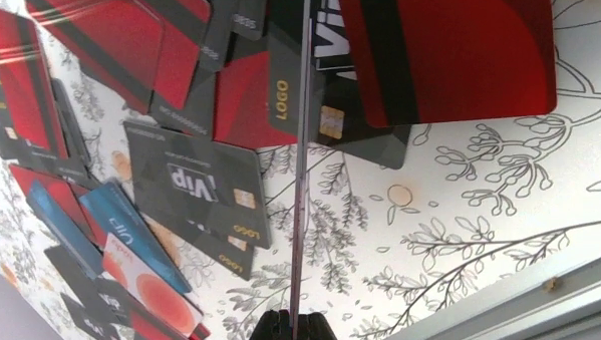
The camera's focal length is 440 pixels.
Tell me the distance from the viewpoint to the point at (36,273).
0.440 m

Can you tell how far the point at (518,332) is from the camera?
0.166 m

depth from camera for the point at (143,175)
0.234 m

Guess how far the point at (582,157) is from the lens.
0.117 m

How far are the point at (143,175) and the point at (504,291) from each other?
0.181 m

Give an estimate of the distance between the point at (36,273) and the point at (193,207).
0.321 m

